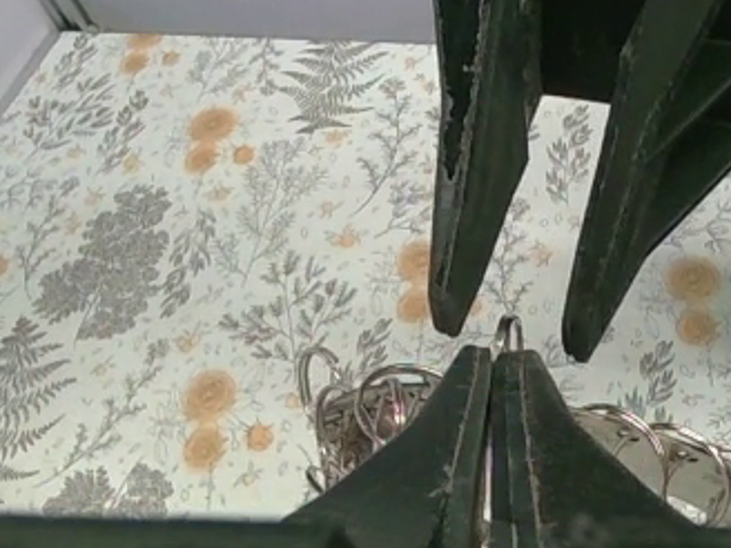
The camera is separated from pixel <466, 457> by 9cm.
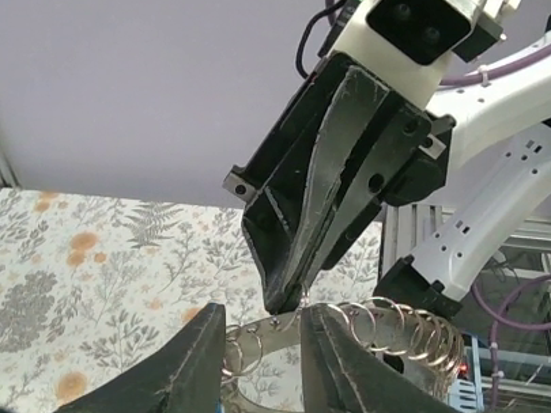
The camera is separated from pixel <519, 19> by 69cm.
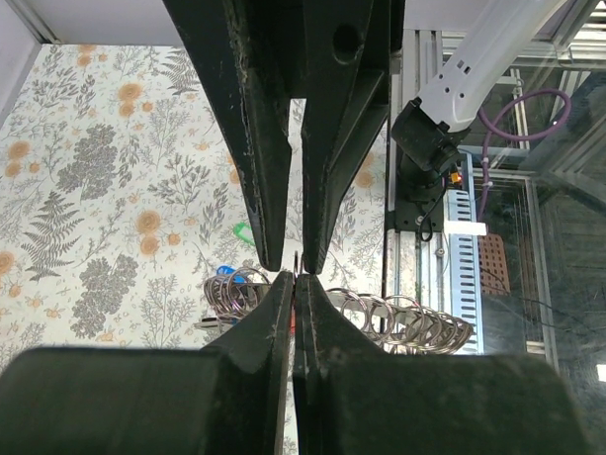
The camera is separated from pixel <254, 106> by 12cm.
